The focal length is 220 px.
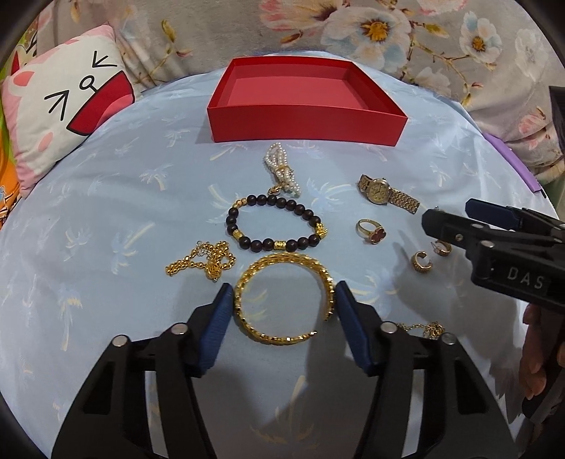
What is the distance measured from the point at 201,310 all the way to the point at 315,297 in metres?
0.068

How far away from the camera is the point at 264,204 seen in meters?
0.173

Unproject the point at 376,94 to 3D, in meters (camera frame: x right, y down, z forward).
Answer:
(0.150, -0.215, 0.273)

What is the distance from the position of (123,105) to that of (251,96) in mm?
304

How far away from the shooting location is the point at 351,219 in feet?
0.548

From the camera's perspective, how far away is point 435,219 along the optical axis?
11.9 centimetres

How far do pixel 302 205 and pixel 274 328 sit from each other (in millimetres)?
94

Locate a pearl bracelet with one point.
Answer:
(280, 170)

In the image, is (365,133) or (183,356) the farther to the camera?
(365,133)

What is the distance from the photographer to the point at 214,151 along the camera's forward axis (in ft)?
0.738

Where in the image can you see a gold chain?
(201, 261)

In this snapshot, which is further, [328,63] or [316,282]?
[328,63]

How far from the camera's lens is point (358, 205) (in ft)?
0.583

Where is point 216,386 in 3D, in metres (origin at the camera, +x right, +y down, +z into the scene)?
(-0.035, 0.084, 0.090)

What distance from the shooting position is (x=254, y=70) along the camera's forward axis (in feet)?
1.143

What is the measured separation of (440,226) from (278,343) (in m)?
0.123

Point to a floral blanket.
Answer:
[388, 31]

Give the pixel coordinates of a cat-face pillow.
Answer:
(66, 102)

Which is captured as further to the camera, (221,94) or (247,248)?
(221,94)

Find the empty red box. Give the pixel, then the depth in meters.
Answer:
(307, 123), 0.225 meters

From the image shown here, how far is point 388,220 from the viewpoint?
0.169m

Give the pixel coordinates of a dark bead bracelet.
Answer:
(275,226)

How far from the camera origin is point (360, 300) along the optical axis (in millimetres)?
125
